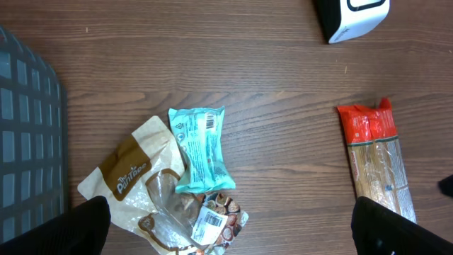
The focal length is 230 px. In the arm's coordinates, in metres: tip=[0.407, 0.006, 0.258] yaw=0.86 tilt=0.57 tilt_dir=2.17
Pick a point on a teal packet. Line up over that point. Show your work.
Teal packet: at (197, 122)
Going straight down, the gripper lands at: (200, 168)
Offset right in the picture ≈ -0.006 m
Offset up in the picture ≈ 0.065 m
Picture right, in the arm's axes = (cos(yaw), sin(yaw)) = (cos(0.86), sin(0.86)) = (0.652, 0.758)
Picture up, in the arm's axes = (-sin(yaw), cos(yaw)) = (-0.758, 0.652)
Move = offset right * picture right + offset up * picture up = -0.006 * (0.652, 0.758) + 0.065 * (-0.758, 0.652) = (-0.053, 0.038) m
New position = tip + move = (0.407, 0.006) + (-0.053, 0.038) = (0.354, 0.044) m
Length of the move = sqrt((-0.053)^2 + 0.038^2) = 0.065 m
Lined up to begin with (within 0.02 m)? 0.065 >= 0.02, so no
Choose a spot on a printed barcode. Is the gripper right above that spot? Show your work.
Printed barcode: at (213, 219)
Going straight down, the gripper lands at: (200, 168)
Offset right in the picture ≈ 0.018 m
Offset up in the picture ≈ -0.069 m
Picture right, in the arm's axes = (cos(yaw), sin(yaw)) = (cos(0.86), sin(0.86)) = (0.652, 0.758)
Picture up, in the arm's axes = (-sin(yaw), cos(yaw)) = (-0.758, 0.652)
Move = offset right * picture right + offset up * picture up = 0.018 * (0.652, 0.758) + (-0.069) * (-0.758, 0.652) = (0.064, -0.031) m
New position = tip + move = (0.407, 0.006) + (0.064, -0.031) = (0.471, -0.025) m
Length of the move = sqrt(0.064^2 + (-0.031)^2) = 0.071 m
Lined up (within 0.02 m)? 0.071 >= 0.02, so no
